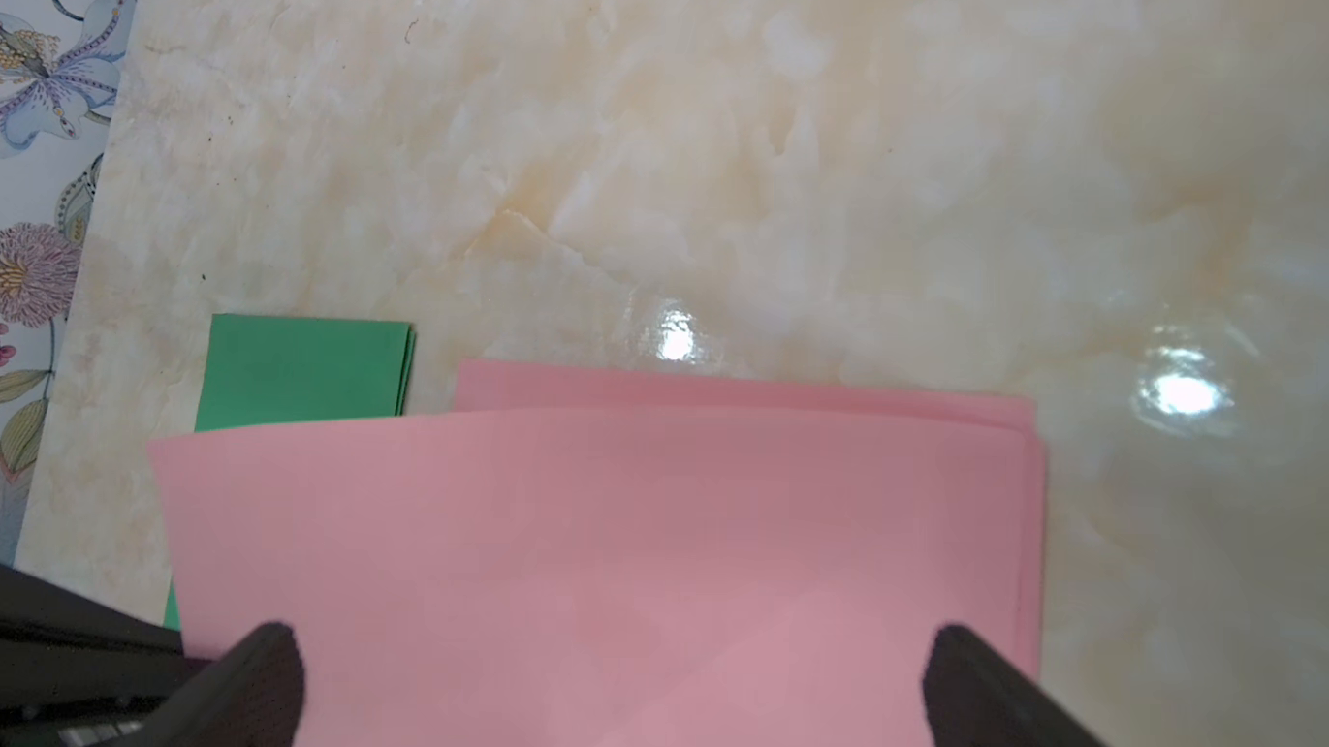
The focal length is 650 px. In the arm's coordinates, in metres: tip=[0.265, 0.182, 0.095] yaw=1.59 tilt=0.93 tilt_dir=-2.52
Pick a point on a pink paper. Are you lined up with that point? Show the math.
Pink paper: at (760, 532)
Where the gripper would land if lowered vertically: (814, 601)
Error right in the picture ≈ -0.013 m
Error up in the picture ≈ 0.014 m
Picture right, in the arm's axes = (cos(yaw), sin(yaw)) = (cos(1.59), sin(1.59)) = (-0.019, 1.000)
Picture up, in the arm's axes = (-sin(yaw), cos(yaw)) = (-1.000, -0.019)
Move = error right · picture right + error up · picture up = -0.013 · (-0.019, 1.000) + 0.014 · (-1.000, -0.019) = (-0.014, -0.013) m
Goal = tip + move = (0.265, 0.182) + (-0.014, -0.013) = (0.251, 0.169) m
Length of the move = √((-0.014)² + (-0.013)²) = 0.019 m
Lined up (within 0.02 m)? 0.019 < 0.02, so yes
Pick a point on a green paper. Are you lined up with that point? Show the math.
Green paper: at (288, 366)
Where the gripper would land if lowered vertically: (814, 601)
Error right in the picture ≈ -0.268 m
Error up in the picture ≈ 0.079 m
Picture right, in the arm's axes = (cos(yaw), sin(yaw)) = (cos(1.59), sin(1.59)) = (-0.019, 1.000)
Picture up, in the arm's axes = (-sin(yaw), cos(yaw)) = (-1.000, -0.019)
Move = error right · picture right + error up · picture up = -0.268 · (-0.019, 1.000) + 0.079 · (-1.000, -0.019) = (-0.074, -0.270) m
Goal = tip + move = (0.265, 0.182) + (-0.074, -0.270) = (0.191, -0.088) m
Length of the move = √((-0.074)² + (-0.270)²) = 0.280 m
Lined up (within 0.02 m)? 0.280 ≥ 0.02, so no
